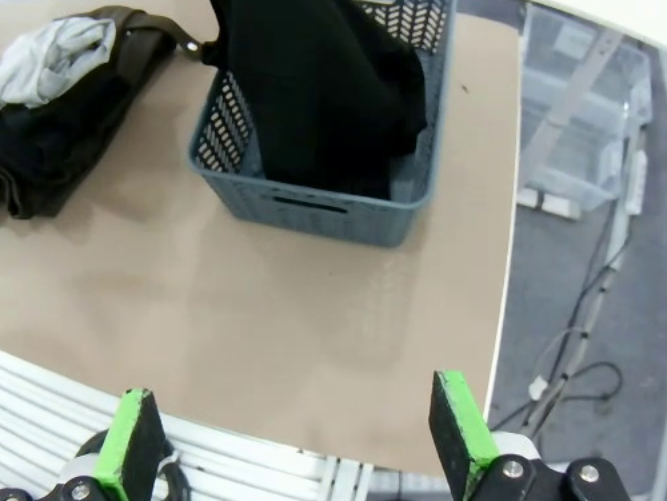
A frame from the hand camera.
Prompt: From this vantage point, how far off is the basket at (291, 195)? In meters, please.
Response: It's roughly 0.423 meters from the lens.

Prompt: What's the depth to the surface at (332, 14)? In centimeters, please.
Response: Depth: 32.9 centimeters.

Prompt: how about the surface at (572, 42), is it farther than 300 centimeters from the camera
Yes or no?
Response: No.

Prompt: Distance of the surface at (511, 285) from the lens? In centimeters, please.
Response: Close to 141.3 centimeters.

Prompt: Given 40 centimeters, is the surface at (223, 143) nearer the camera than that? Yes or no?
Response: No.

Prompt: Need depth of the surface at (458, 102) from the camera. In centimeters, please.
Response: That's 57.5 centimeters.

